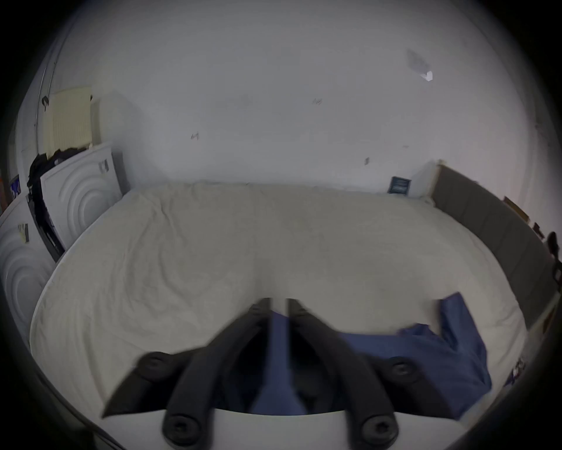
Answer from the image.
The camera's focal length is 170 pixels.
Operator: Which would the camera see as farther away: the spot at pixel (135, 229) or the spot at pixel (307, 282)?
Robot: The spot at pixel (135, 229)
Operator: Camera-to-spot at pixel (182, 112) range?
Robot: 65.7cm
Operator: What depth does the camera see the spot at pixel (396, 156) at?
Robot: 84.1cm
Operator: What is the direct line distance between the spot at pixel (272, 85) and the spot at pixel (182, 112)?
Robot: 49.2cm
Operator: Can you tell if the spot at pixel (197, 209) is closer to the camera than the spot at pixel (176, 250)?
Robot: Nope
Operator: Check: the spot at pixel (272, 85) nearer than 50cm to camera?
Robot: Nope
